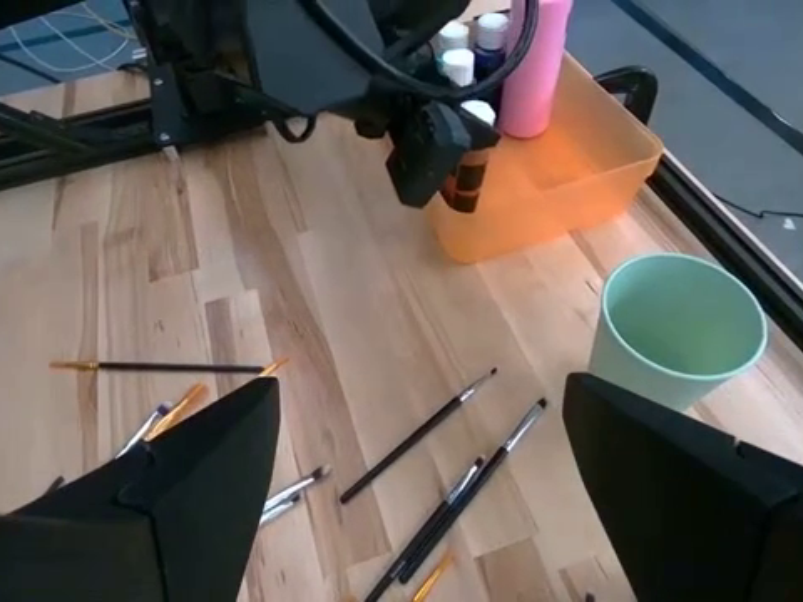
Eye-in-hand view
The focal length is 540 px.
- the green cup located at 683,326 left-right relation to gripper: Right.
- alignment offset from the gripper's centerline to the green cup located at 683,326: Right by 6.9 in, down by 3.0 in.
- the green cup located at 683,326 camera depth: 13.1 in.
